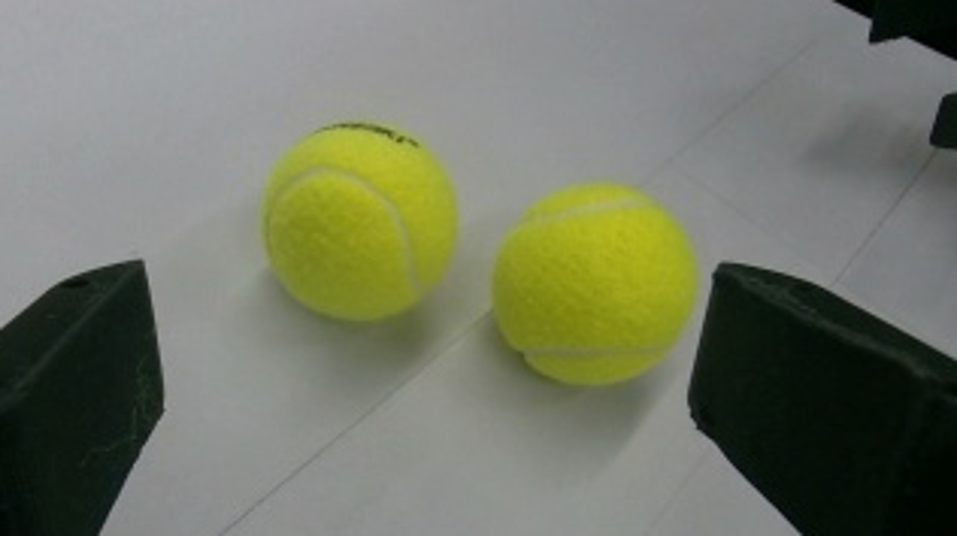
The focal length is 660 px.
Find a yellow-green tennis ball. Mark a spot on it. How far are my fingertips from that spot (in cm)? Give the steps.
Where the fingertips would meet: at (413, 326), depth: about 10.8 cm
Yellow-green tennis ball: at (358, 198), depth: about 19.4 cm
Ahead = object depth - fingertip depth = 19.4 - 10.8 = 8.6 cm
Right of the fingertips: about -1.2 cm
Down from the fingertips: about -4.2 cm
Distance = sqrt(ahead^2 + right^2 + down^2) = sqrt(8.6^2 + (-1.2)^2 + (-4.2)^2) = 9.6 cm
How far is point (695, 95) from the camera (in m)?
0.357
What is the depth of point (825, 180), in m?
0.333
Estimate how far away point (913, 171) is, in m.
0.349
